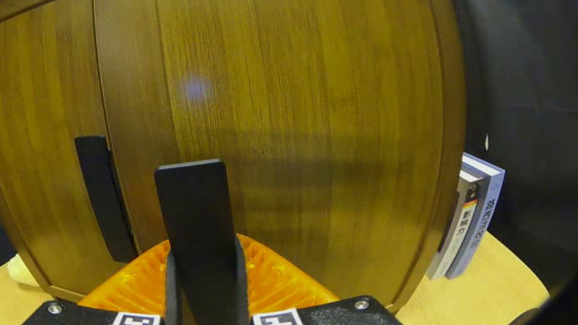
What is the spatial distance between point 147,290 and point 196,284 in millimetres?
35

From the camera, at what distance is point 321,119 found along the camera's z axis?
153 mm

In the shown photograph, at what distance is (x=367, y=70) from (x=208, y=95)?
9.1 cm

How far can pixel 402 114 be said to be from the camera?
0.547 ft

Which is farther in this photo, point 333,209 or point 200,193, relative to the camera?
point 333,209

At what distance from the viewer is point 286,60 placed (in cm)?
13.7

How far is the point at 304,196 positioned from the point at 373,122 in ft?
0.205

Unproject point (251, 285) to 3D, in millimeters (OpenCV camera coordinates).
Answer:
(-11, 54, 99)

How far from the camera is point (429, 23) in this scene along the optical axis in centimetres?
15.1

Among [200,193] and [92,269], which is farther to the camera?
[92,269]

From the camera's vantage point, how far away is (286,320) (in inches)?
2.90

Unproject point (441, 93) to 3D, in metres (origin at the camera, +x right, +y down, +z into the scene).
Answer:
(0.107, -0.045, 0.169)

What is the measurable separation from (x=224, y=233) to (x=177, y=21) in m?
0.116

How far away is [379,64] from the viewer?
0.499 feet

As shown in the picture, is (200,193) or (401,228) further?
(401,228)

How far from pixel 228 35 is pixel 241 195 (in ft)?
0.312

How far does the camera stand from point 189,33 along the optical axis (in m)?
0.116

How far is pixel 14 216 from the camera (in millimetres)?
160

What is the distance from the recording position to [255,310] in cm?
8.4

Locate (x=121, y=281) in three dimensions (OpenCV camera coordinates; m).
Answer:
(-0.058, 0.056, 0.087)
